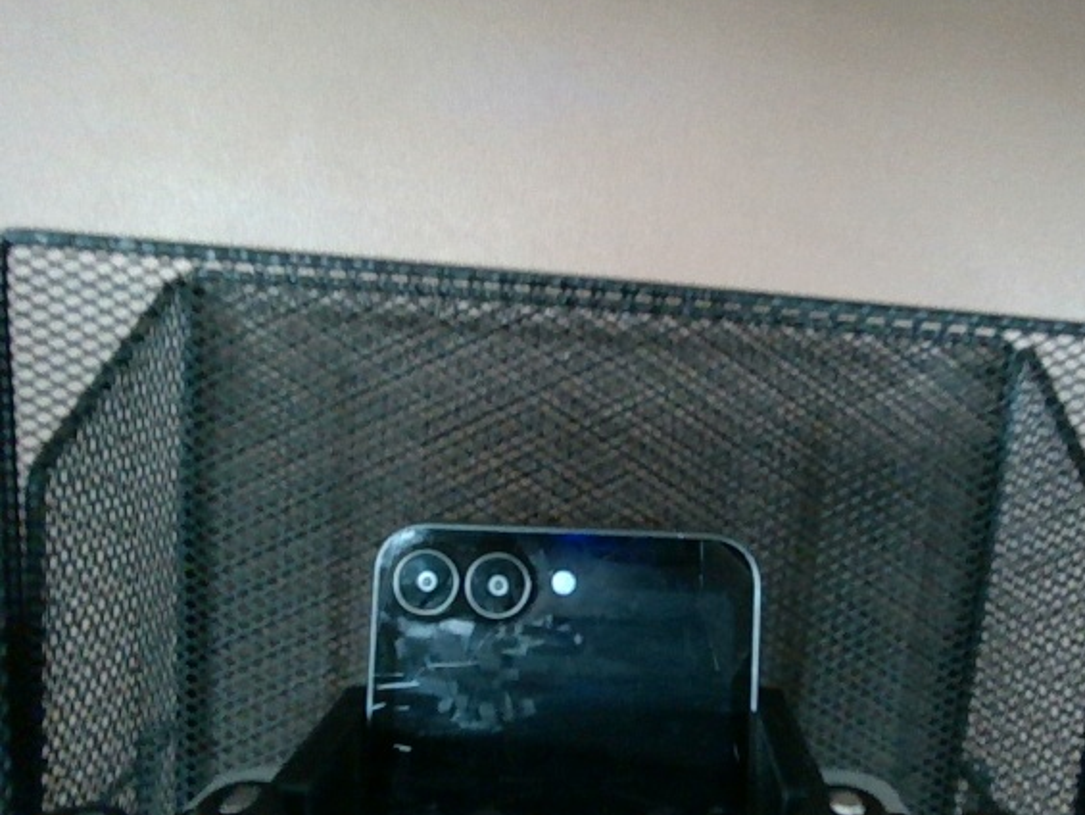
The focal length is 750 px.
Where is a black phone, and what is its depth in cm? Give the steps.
Pixel: (565, 679)
Edge pixels: (366, 708), (750, 722)
Size in pixels = sqrt((750 - 366)**2 + (722 - 708)**2) = 384 px
True size ~ 7.3 cm
Depth = focal length * true size / size in pixels = 750 * 7.3 / 384 = 14.3 cm
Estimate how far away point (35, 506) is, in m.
0.151
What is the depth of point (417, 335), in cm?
21.3
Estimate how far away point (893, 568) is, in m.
0.229
